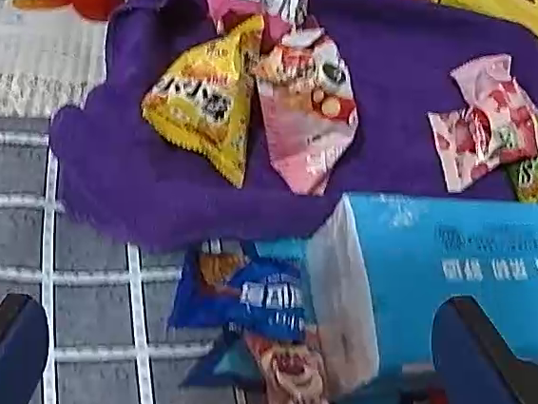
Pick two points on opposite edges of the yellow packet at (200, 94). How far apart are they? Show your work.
True span ≈ 5.4 cm
Edge pixels: (152, 88), (251, 101)
Span in pixels = sqrt((251 - 152)^2 + (101 - 88)^2) = 100 px
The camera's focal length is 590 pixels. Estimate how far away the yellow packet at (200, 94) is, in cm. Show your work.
Distance = focal length * true span / span in pixels = 590 * 5.4 / 100 = 31.9 cm
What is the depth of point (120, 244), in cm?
28.4
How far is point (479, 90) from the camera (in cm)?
41.1
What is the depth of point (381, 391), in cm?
24.2
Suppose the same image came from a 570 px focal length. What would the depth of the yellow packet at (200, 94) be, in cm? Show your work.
Distance = focal length * true span / span in pixels = 570 * 5.4 / 100 = 30.8 cm
